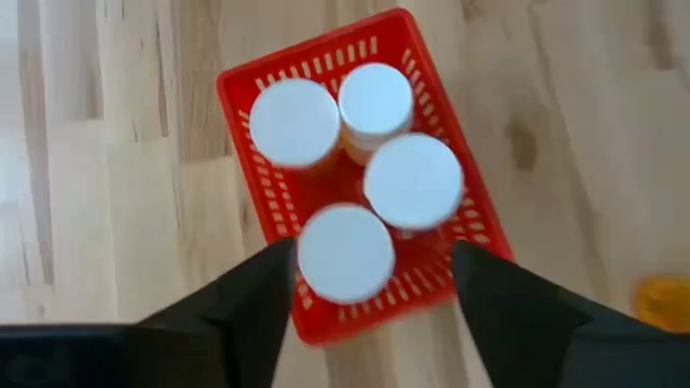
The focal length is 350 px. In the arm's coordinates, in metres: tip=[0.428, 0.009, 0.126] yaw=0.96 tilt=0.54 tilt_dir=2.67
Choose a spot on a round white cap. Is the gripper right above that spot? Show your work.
Round white cap: pixel (413, 174)
Going straight down, the gripper lands at: (379, 259)
Gap right in the image ≈ 0.017 m
Gap up in the image ≈ 0.039 m
Image right, in the arm's axes = (cos(yaw), sin(yaw)) = (cos(0.96), sin(0.96)) = (0.574, 0.819)
Image up, in the arm's axes = (-sin(yaw), cos(yaw)) = (-0.819, 0.574)
Move = gap right · image right + gap up · image up = 0.017 · (0.574, 0.819) + 0.039 · (-0.819, 0.574) = (-0.022, 0.036) m
Goal = tip + move = (0.428, 0.009) + (-0.022, 0.036) = (0.406, 0.045) m
Length of the move = √((-0.022)² + 0.036²) = 0.042 m
Lined up (within 0.02 m)? 0.042 ≥ 0.02, so no
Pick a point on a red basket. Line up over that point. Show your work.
Red basket: pixel (382, 39)
Going straight down, the gripper lands at: (379, 259)
Gap right in the image ≈ 0.004 m
Gap up in the image ≈ 0.123 m
Image right, in the arm's axes = (cos(yaw), sin(yaw)) = (cos(0.96), sin(0.96)) = (0.574, 0.819)
Image up, in the arm's axes = (-sin(yaw), cos(yaw)) = (-0.819, 0.574)
Move = gap right · image right + gap up · image up = 0.004 · (0.574, 0.819) + 0.123 · (-0.819, 0.574) = (-0.098, 0.074) m
Goal = tip + move = (0.428, 0.009) + (-0.098, 0.074) = (0.330, 0.083) m
Length of the move = √((-0.098)² + 0.074²) = 0.123 m
Lined up before the move (within 0.02 m)? 0.123 ≥ 0.02, so no
